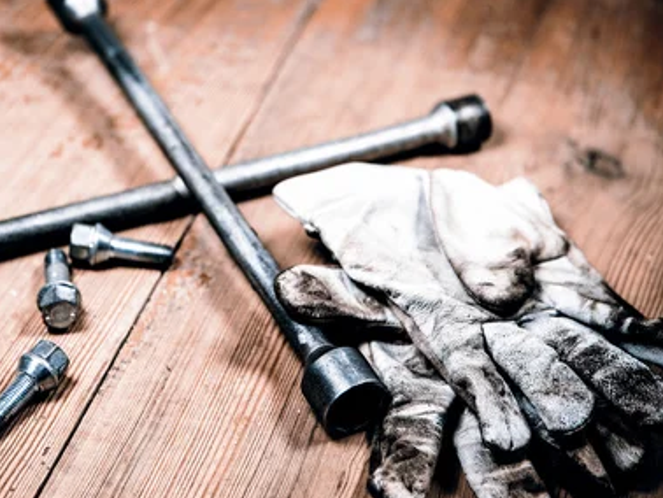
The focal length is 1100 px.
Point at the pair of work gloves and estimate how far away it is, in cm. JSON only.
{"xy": [484, 335], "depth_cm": 48.2}
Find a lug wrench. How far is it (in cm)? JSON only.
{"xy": [144, 206], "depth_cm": 57.3}
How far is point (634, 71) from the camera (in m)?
0.70
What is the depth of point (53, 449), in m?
0.48
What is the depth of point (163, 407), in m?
0.50
